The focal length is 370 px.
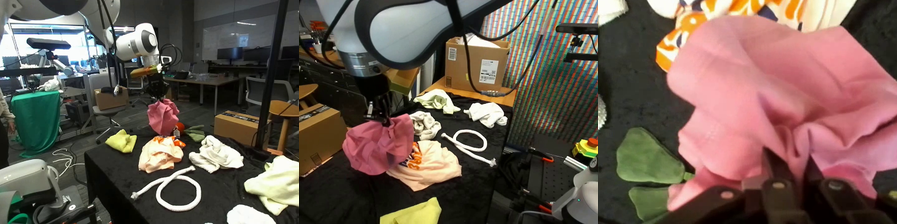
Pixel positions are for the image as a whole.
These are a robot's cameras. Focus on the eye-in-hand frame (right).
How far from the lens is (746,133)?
0.161 m

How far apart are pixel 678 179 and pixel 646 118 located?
0.258 ft

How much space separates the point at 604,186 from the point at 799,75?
1.155 feet

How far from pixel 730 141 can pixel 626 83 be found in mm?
266

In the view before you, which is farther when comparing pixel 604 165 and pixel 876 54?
pixel 604 165

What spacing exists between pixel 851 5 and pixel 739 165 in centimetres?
23.6

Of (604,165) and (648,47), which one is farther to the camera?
(604,165)

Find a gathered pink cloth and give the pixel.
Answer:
(758, 74)

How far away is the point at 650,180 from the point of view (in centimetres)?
41.3

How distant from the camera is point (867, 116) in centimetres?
15.8

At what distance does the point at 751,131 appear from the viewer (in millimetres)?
159

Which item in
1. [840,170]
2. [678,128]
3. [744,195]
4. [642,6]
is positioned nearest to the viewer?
[744,195]

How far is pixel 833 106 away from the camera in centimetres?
17.3

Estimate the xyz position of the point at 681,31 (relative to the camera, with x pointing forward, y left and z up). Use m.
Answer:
(0.310, 0.057, 0.069)

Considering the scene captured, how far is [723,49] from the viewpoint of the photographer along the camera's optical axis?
0.168 metres

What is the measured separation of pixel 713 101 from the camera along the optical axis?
0.163 meters

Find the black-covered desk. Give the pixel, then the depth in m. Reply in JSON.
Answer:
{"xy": [635, 89], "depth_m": 0.398}

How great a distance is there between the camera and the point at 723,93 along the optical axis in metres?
0.162

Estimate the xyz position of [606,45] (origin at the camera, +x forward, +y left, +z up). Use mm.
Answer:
(384, 152, 72)
